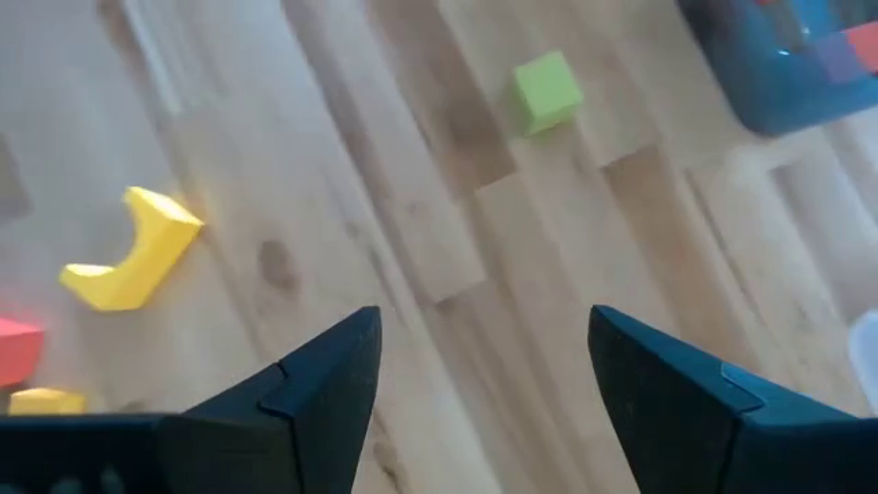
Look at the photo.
<question>If someone crossed the yellow angled block @ 139,249 over to the gripper's opposite side, would it move left or right as seen by the camera?</question>
<answer>right</answer>
<question>Along the camera's left-right direction, which way would the green cube @ 545,93 have to move to get farther from the yellow angled block @ 139,249: left or right?</question>
<answer>right</answer>
